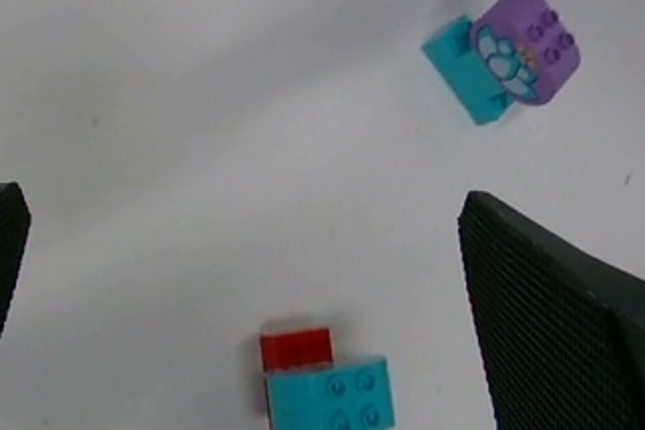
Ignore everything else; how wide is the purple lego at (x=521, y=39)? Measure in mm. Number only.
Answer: 49
